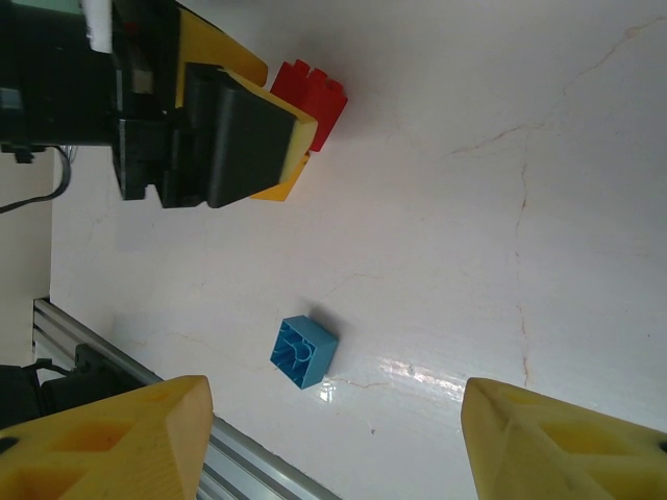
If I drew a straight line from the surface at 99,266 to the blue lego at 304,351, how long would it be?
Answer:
0.362 m
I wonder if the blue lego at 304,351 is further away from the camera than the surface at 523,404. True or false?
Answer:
true
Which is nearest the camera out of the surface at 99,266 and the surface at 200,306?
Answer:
the surface at 200,306
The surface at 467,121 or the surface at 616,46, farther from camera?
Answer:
the surface at 467,121
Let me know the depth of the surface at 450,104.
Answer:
0.207 m
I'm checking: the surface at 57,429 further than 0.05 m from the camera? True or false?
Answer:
true
